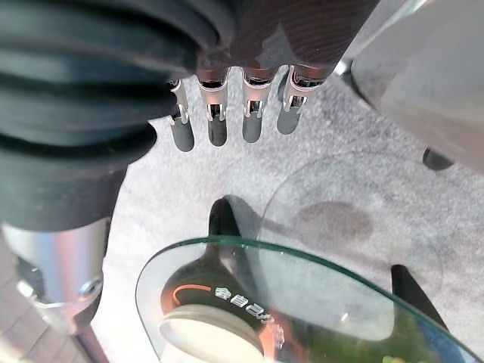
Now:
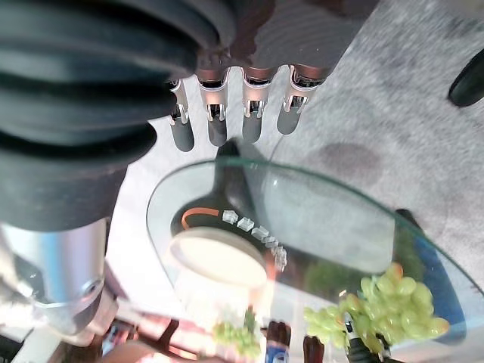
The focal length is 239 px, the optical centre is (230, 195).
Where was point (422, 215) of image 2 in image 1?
[418, 270]
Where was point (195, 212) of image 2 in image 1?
[186, 287]
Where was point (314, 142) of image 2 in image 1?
[304, 201]
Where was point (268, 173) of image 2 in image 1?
[260, 249]
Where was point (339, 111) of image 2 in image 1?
[325, 174]
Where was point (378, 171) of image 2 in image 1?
[368, 228]
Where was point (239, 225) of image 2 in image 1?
[232, 301]
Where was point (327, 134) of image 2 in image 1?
[316, 193]
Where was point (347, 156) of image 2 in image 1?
[337, 214]
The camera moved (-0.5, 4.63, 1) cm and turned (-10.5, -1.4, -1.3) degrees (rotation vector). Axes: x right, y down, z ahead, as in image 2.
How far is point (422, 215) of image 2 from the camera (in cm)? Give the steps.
Same point in image 1: (418, 270)
Lens distortion: small
Without the rotation = (418, 270) rotated by (10.5, 1.4, 1.3) degrees = (418, 229)
Disparity in y = 229 - 215 = 14 px
Pixels from centre = 229 - 195 = 34 px
Depth = (focal length * move down - pixels from centre * move ahead) / disparity = (239 * 4.63 - 34 * 1) / 14 = (1106.57 - 34) / 14 = 1072.57 / 14 = 76.6 cm
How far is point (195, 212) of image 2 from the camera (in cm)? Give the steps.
Same point in image 1: (186, 287)
Lens distortion: small
Without the rotation = (186, 287) rotated by (10.5, 1.4, 1.3) degrees = (193, 238)
Disparity in y = 238 - 212 = 26 px
Pixels from centre = 238 - 195 = 43 px
Depth = (focal length * move down - pixels from centre * move ahead) / disparity = (239 * 4.63 - 43 * 1) / 26 = (1106.57 - 43) / 26 = 1063.57 / 26 = 40.9 cm
